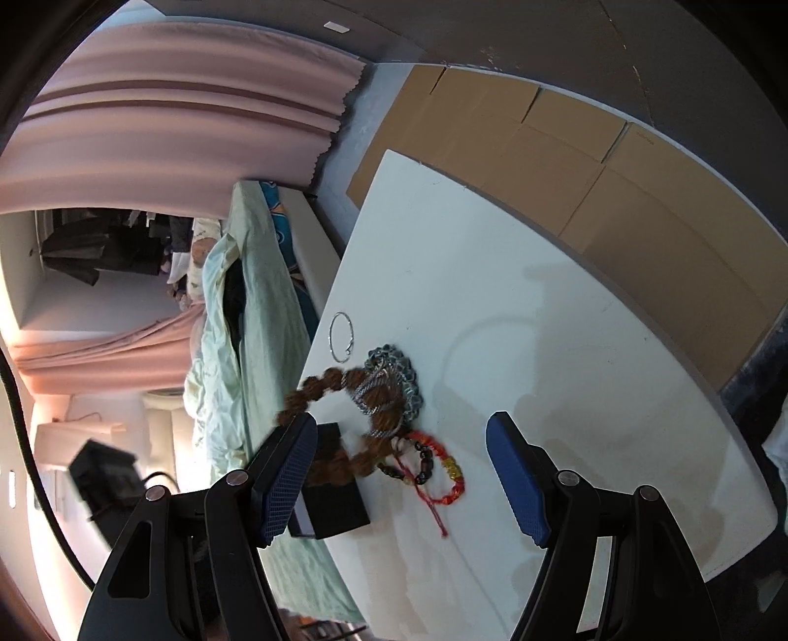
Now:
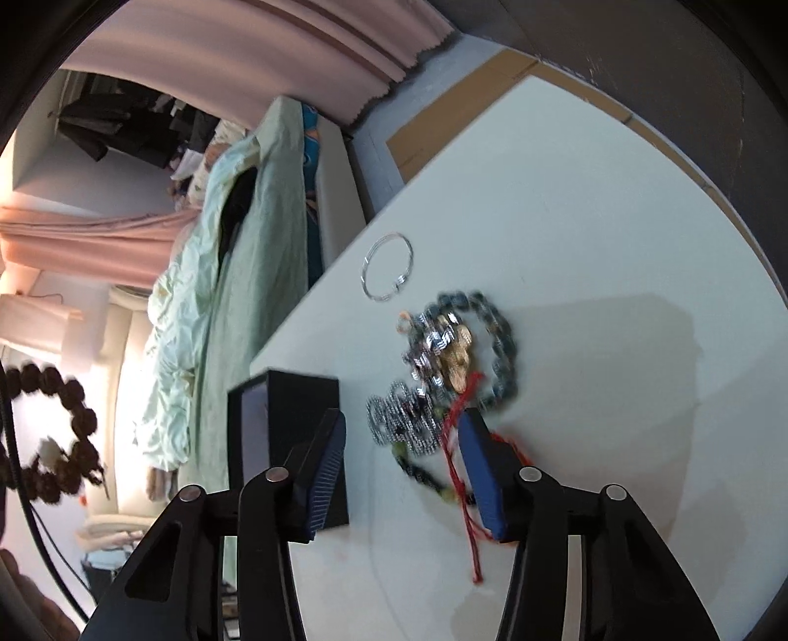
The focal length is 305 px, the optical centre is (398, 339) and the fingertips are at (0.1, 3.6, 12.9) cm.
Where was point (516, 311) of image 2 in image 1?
[409, 352]
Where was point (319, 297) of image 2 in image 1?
[311, 367]
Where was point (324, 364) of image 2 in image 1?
[327, 416]
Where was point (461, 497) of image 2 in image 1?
[411, 479]
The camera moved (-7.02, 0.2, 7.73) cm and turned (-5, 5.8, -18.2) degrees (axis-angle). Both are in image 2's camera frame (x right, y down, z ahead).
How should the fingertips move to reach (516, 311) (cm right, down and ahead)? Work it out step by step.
Same point in image 1: (409, 352)
Lens distortion: small
With the camera's turn undone = (409, 352) rotated by (5, -5.8, 18.2) degrees = (378, 324)
Disparity in x = 378 - 516 = -138 px
Pixels from centre = 378 - 398 = -20 px
Depth = (focal length * move right - pixels from centre * move ahead) / disparity = (305 * (-7.02) - (-20) * 7.73) / (-138) = (-2141.1 - (-154.6)) / (-138) = -1986.5 / (-138) = 14.4 cm
Right of the camera ≈ 5.9 cm
Down from the camera ≈ -1.4 cm
From the fingertips = (right, down, depth) - fingertips = (5.9, -1.4, 14.4) - (0.1, 3.6, 12.9) = (5.8, -5.0, 1.5) cm
Between the fingers? no
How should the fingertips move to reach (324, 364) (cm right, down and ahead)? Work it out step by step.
Same point in image 1: (327, 416)
Lens distortion: too large to triangulate
Estimated depth ≈ 24.5 cm
Right of the camera ≈ -6.1 cm
Down from the camera ≈ 2.1 cm
From the fingertips = (right, down, depth) - fingertips = (-6.1, 2.1, 24.5) - (0.1, 3.6, 12.9) = (-6.2, -1.5, 11.6) cm
Between the fingers? no
